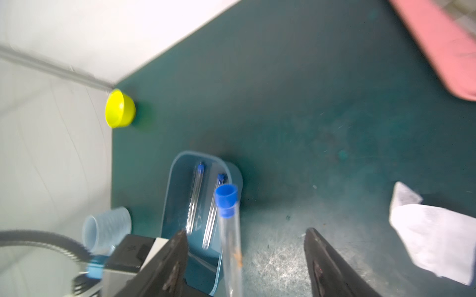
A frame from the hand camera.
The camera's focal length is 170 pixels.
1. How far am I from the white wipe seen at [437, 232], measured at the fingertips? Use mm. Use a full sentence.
The white wipe seen at [437, 232] sits 269 millimetres from the gripper's fingertips.
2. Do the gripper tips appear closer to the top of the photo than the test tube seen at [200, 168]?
No.
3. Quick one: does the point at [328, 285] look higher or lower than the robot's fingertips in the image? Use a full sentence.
In the image, the point at [328, 285] appears lower than the robot's fingertips.
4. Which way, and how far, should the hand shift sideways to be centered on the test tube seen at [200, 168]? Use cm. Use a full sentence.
Lining my fingers up with the test tube seen at [200, 168] takes a sideways move of 10.4 centimetres left.
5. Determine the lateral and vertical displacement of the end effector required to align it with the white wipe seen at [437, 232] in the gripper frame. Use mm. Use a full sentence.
The alignment correction needed for the white wipe seen at [437, 232] in the gripper's own frame is 239 millimetres right and 94 millimetres down.
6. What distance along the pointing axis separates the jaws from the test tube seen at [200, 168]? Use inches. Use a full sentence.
In the pointing direction, the distance still to close between the jaws and the test tube seen at [200, 168] is 10.8 inches.
